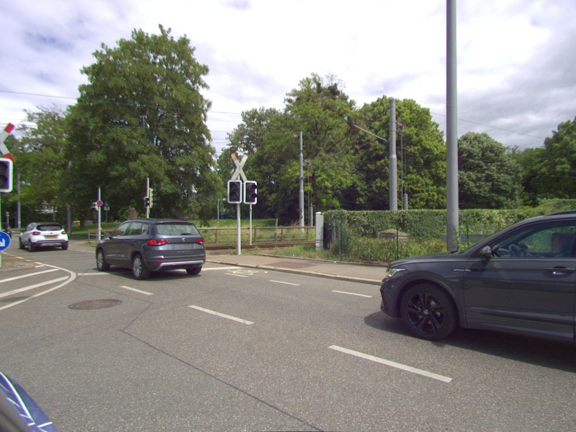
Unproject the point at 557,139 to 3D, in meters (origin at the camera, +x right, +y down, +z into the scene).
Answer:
(47.04, -12.96, 60.98)

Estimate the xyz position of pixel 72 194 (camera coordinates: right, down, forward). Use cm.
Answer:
(-1827, -180, 3108)

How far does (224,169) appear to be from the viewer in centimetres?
7650

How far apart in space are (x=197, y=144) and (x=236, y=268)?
22205mm

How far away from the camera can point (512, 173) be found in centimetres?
5646

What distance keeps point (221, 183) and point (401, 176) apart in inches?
793

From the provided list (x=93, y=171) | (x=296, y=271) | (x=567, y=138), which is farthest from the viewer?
(x=567, y=138)

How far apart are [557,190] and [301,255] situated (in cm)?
6339

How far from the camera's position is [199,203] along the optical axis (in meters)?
32.4

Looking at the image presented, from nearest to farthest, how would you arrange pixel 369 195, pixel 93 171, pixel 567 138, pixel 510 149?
1. pixel 93 171
2. pixel 369 195
3. pixel 567 138
4. pixel 510 149

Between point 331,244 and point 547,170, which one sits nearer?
point 331,244

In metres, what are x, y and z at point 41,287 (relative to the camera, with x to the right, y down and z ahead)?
(-5.55, 1.58, 8.31)

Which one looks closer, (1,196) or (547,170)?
(547,170)

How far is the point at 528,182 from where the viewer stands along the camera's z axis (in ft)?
212

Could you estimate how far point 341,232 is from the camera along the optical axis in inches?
535

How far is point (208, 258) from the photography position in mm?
9471

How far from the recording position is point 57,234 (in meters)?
19.6

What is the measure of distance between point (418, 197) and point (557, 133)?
40211mm

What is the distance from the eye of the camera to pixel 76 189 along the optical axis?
30.0 meters

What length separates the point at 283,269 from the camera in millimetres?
11169

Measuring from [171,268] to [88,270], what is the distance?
13.7ft

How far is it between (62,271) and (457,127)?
12193mm
